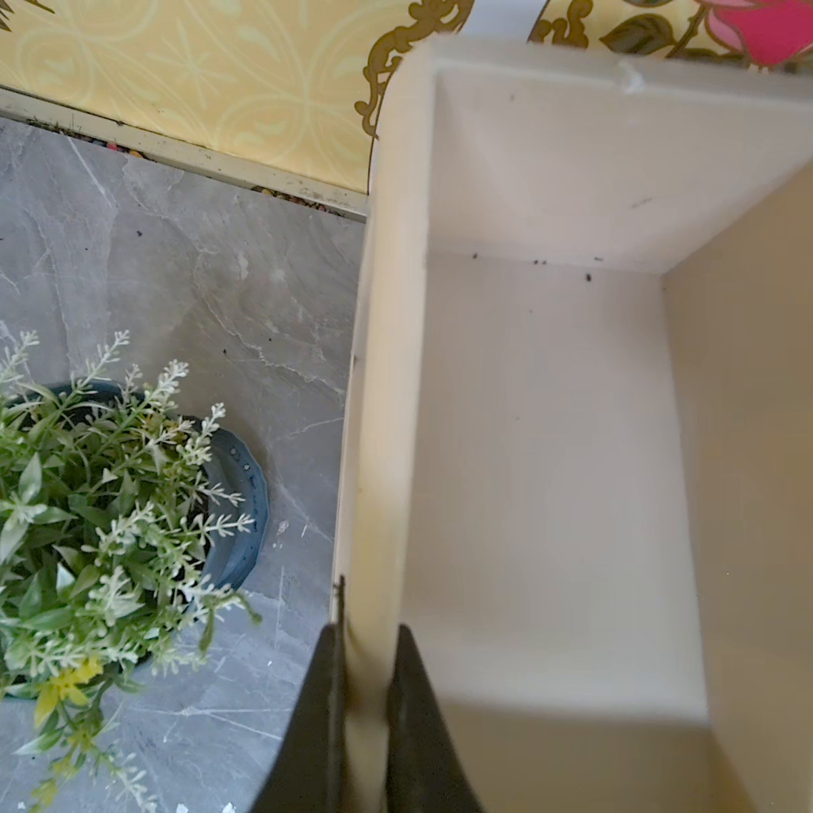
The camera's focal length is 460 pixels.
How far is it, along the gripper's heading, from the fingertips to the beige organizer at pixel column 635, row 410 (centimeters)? Approximately 8.0 centimeters.
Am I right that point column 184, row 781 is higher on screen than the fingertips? No.
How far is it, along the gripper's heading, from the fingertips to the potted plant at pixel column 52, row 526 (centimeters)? Approximately 7.3 centimeters.
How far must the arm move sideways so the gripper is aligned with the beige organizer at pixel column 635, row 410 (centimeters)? Right by 9.9 centimeters.
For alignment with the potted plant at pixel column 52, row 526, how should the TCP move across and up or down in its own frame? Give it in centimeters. Left by 11.8 centimeters and down by 3.4 centimeters.
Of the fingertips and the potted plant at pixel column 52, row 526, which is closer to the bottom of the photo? The fingertips.
